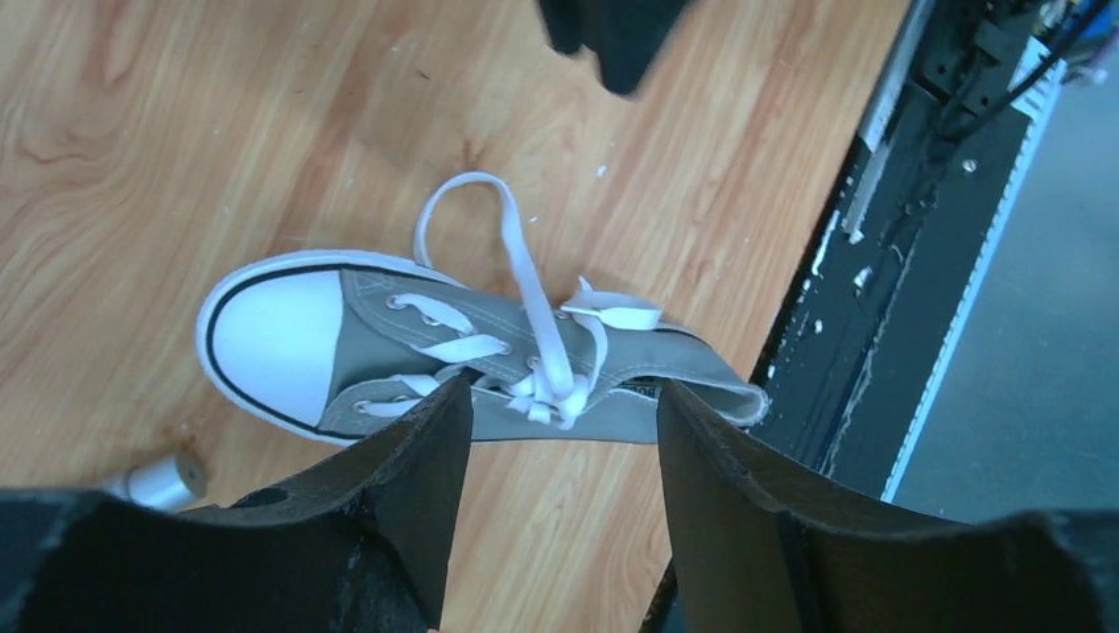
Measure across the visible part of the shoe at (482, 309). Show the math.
True size: about 13.2 cm
Edge pixels: (482, 173), (483, 439)
Apparent size = sqrt((483 - 482)^2 + (439 - 173)^2) = 266 px
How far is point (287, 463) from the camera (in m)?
0.283
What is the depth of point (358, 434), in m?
0.262
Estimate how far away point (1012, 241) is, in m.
0.392
